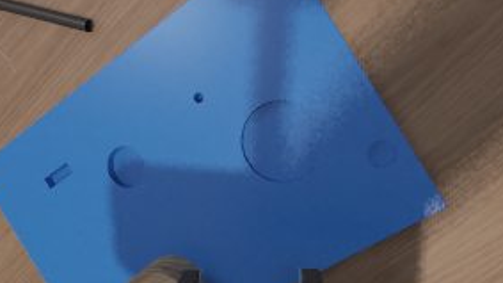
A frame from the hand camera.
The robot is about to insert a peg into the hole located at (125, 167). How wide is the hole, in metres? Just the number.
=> 0.02
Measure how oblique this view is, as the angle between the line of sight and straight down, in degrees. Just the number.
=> 16
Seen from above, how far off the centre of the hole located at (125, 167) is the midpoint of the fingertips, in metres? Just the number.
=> 0.09
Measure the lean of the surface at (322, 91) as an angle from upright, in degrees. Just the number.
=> 90
